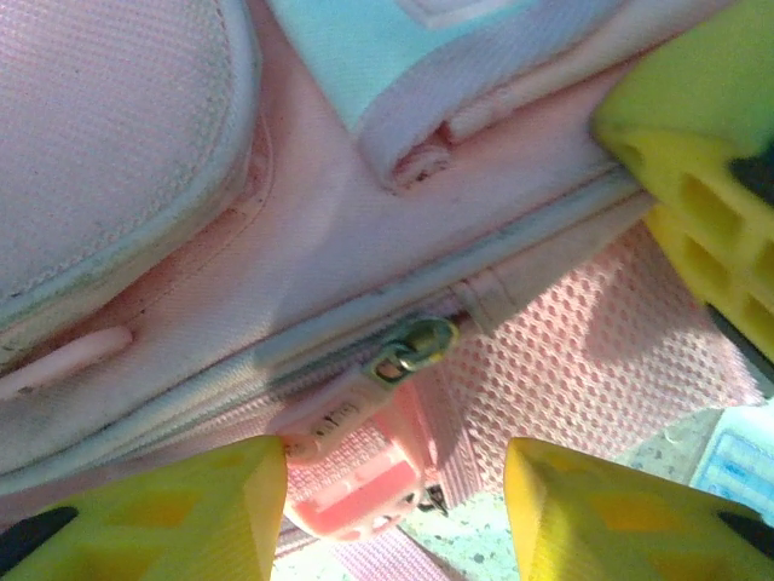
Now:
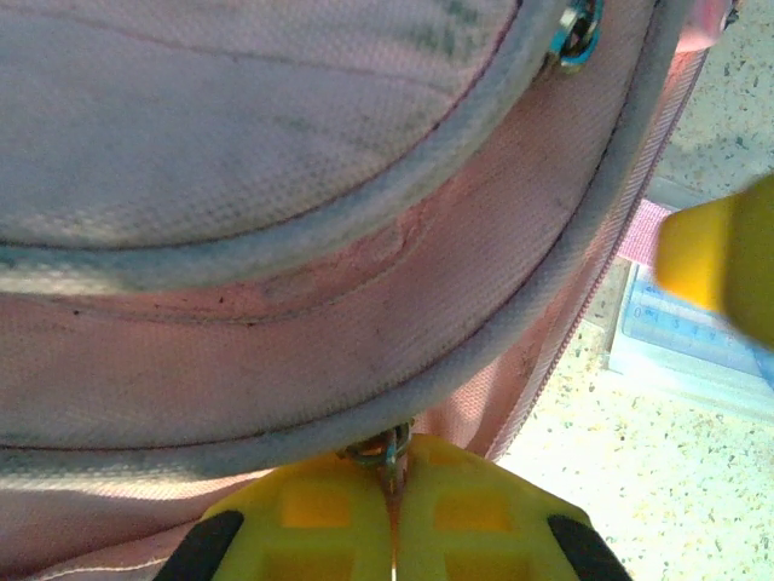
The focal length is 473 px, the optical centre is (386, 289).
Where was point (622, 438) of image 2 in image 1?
out of view
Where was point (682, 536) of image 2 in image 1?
out of view
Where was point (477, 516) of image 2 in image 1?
on the gripper
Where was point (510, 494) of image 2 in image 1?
on the gripper
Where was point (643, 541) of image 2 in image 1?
out of view
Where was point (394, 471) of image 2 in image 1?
on the gripper
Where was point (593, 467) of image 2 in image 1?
out of view
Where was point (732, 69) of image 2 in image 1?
out of view
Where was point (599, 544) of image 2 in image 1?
on the gripper
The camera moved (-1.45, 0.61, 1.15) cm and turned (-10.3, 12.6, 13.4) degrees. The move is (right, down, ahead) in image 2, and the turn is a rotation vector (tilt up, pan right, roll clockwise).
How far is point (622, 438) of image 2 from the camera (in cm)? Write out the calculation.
In image 1: out of view, so can't triangulate
Estimated depth ≈ 20.2 cm
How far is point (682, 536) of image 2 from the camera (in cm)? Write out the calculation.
In image 1: out of view, so can't triangulate
Estimated depth ≈ 21.0 cm
